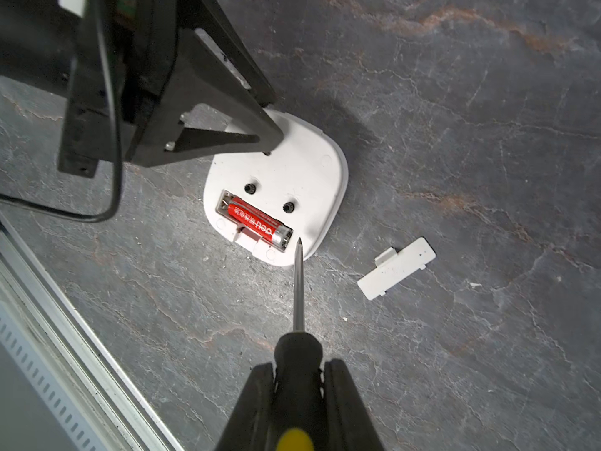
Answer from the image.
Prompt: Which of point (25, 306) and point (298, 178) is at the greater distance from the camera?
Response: point (25, 306)

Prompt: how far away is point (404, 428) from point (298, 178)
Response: 199 millimeters

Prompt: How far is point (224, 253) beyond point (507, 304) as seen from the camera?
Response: 53 millimeters

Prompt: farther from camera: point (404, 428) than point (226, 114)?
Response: yes

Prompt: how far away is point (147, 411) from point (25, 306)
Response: 190 millimeters

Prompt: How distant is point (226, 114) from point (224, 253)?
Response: 129 millimeters

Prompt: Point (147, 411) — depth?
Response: 291 millimeters

